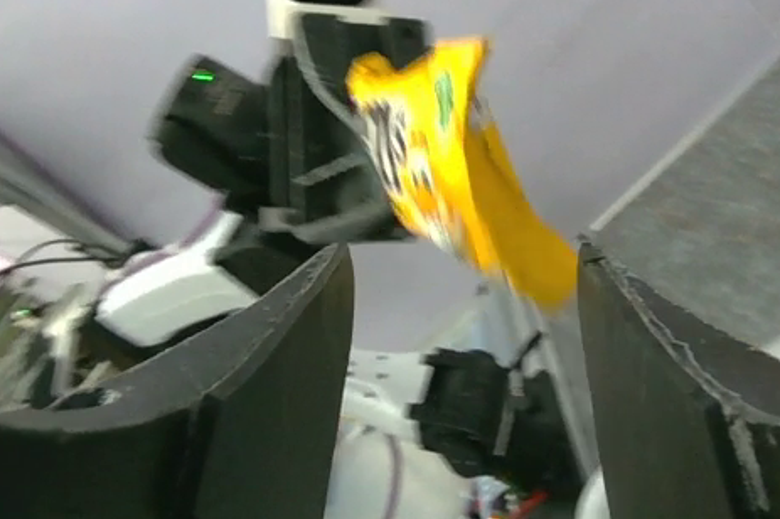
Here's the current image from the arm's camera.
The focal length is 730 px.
Operator: Estimate the camera's range to the yellow glossy candy packet located at column 432, row 133. Use mm.
Robot: 174
Operator: Does the extended centerline of the gripper come within 20 mm of the yellow glossy candy packet located at column 432, row 133? (Y/N)
Robot: Y
